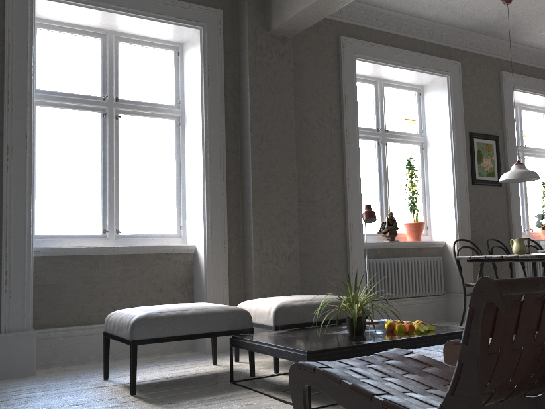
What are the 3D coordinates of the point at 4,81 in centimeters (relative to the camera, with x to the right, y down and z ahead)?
(-191, -88, 419)

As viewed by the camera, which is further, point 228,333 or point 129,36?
point 129,36

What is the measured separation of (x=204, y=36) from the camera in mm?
5089

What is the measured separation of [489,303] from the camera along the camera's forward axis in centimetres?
160

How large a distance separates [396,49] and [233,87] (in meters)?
2.08

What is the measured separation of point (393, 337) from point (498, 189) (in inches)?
167

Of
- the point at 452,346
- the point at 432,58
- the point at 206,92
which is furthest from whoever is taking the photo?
the point at 432,58

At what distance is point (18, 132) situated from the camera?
13.8 feet

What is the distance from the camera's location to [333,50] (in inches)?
231

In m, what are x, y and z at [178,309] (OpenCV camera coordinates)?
(-0.59, 0.66, 3.71)

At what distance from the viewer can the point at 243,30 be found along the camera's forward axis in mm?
5183

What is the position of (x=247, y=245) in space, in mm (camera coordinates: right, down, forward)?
(-210, 355, 5030)

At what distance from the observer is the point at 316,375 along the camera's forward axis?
212cm

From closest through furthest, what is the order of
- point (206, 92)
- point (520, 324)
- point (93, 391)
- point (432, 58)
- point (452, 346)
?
point (520, 324)
point (452, 346)
point (93, 391)
point (206, 92)
point (432, 58)

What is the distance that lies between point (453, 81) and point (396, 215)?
5031 millimetres

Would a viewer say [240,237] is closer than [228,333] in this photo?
No

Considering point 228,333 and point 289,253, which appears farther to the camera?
point 289,253

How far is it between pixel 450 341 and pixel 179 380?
186cm

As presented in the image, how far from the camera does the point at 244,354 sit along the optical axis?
4.75 metres

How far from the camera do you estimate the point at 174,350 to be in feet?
16.1

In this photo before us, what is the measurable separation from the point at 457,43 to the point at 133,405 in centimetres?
554

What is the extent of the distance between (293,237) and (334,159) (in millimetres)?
1029

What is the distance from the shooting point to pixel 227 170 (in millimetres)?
5113
